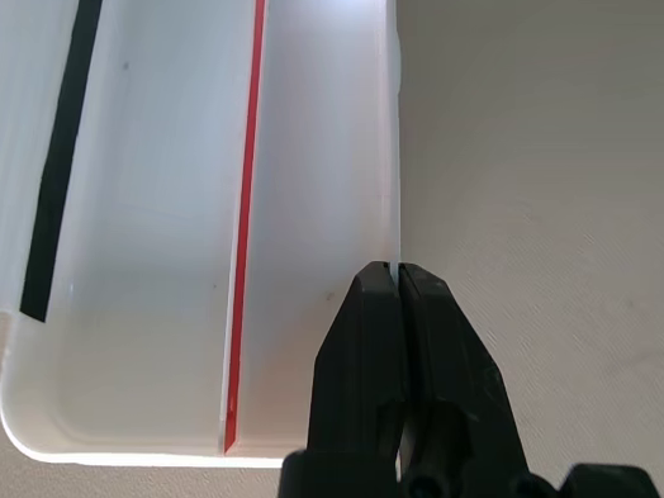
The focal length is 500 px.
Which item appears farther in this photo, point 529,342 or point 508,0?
point 508,0

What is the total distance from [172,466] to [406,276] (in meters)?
0.074

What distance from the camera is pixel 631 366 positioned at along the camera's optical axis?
4.97 inches

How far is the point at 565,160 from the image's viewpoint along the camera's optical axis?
0.482 feet

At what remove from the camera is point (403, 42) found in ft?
0.539

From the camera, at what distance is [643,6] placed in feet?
0.530

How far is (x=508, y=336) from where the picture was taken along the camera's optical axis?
0.132m

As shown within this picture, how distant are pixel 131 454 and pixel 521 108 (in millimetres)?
146

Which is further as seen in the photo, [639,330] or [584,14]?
[584,14]

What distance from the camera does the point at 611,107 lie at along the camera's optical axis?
15.1 centimetres

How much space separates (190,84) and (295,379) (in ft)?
0.310

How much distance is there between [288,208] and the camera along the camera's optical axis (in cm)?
14.4

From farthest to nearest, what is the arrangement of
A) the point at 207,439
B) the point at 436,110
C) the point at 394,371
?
1. the point at 436,110
2. the point at 207,439
3. the point at 394,371

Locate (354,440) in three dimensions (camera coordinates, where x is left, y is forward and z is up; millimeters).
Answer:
(-3, 68, -26)

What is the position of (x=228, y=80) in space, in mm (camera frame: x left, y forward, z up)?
(31, 156, 51)

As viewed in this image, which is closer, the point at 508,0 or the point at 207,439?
the point at 207,439

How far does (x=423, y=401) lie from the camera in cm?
7.7

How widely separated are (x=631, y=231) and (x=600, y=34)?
0.223 feet

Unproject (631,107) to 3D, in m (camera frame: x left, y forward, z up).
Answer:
(-0.092, 0.151, 0.044)

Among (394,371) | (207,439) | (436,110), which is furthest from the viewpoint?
(436,110)

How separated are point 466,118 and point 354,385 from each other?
10.5cm

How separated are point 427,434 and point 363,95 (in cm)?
10.7

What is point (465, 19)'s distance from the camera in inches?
6.51
